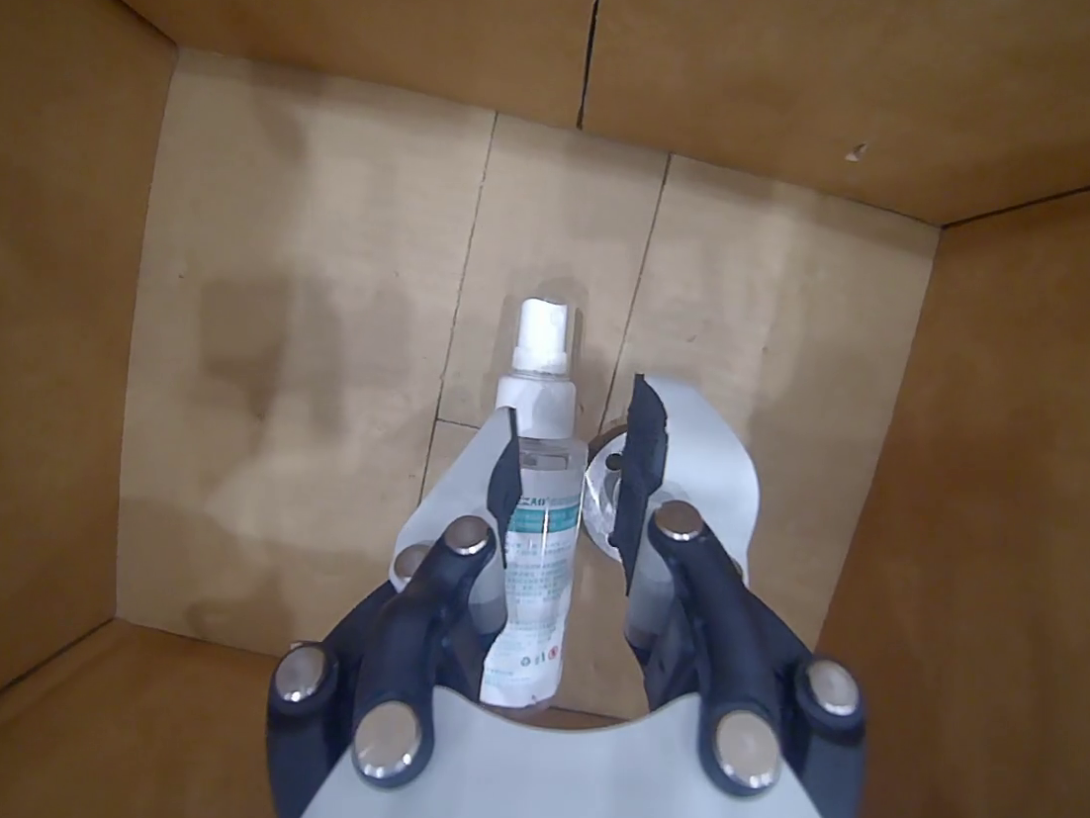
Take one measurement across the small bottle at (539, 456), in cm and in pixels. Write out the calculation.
Actual size ≈ 13.3 cm
Opposite edges: (526, 710), (547, 301)
Apparent size = √((547 − 526)² + (710 − 301)²) = 410 px
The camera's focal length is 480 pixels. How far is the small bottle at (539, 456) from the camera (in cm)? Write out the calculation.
Depth = focal length × actual size ÷ apparent size = 480 × 13.3 ÷ 410 = 15.6 cm
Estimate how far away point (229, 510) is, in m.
0.174
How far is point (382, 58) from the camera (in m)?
0.136
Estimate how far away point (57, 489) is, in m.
0.146
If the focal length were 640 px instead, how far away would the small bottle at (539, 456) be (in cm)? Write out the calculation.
Depth = focal length × actual size ÷ apparent size = 640 × 13.3 ÷ 410 = 20.8 cm
